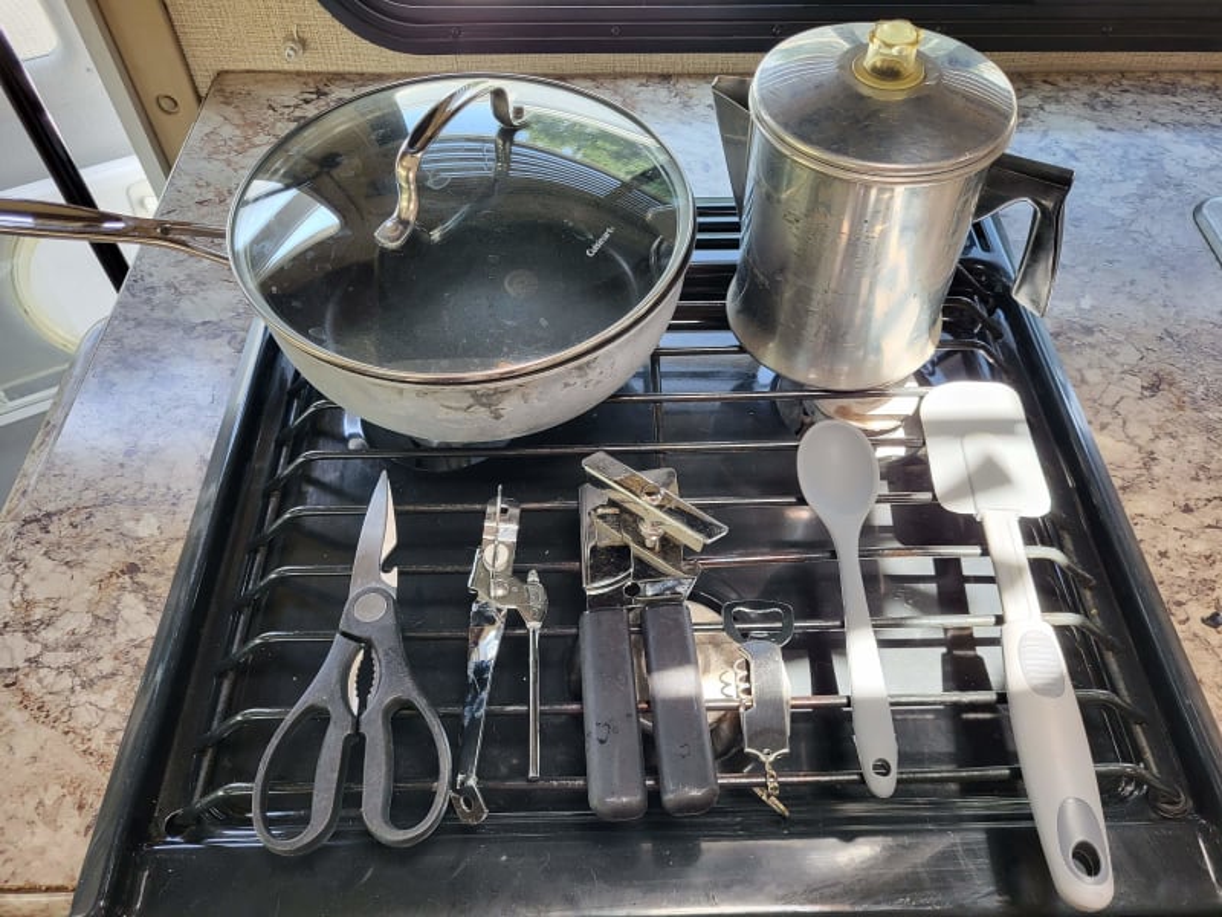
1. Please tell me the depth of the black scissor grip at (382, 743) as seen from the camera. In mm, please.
Its depth is about 599 mm.
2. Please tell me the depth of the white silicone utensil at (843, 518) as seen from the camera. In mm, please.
Its depth is about 703 mm.
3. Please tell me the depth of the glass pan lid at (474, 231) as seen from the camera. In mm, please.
Its depth is about 683 mm.
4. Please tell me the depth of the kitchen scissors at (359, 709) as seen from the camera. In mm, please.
Its depth is about 633 mm.
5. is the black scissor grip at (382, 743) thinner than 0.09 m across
yes
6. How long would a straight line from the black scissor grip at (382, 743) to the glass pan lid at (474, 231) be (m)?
Somewhere around 0.275 m.
